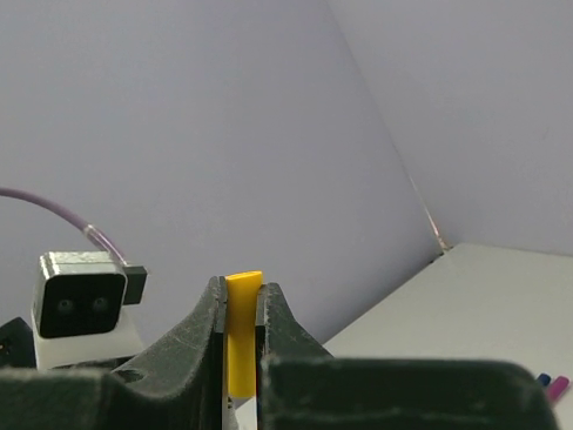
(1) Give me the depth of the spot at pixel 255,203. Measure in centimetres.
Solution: 84.5 centimetres
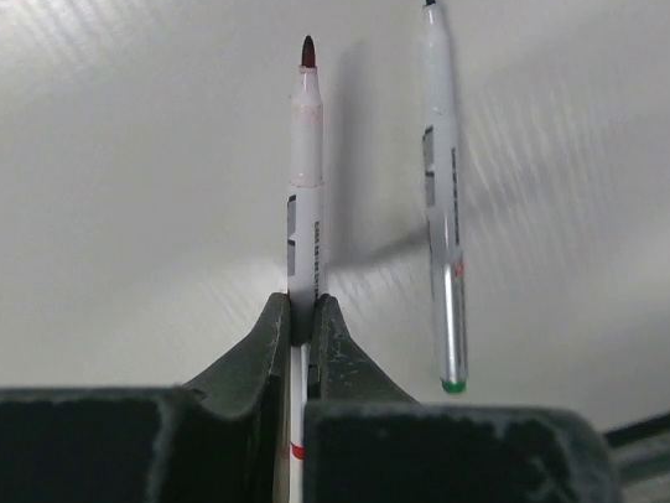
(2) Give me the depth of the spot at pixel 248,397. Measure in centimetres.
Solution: 7.9 centimetres
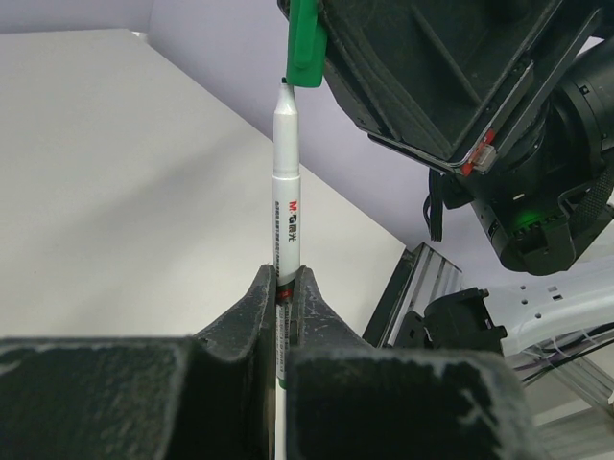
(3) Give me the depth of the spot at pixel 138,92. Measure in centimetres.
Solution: 63.5 centimetres
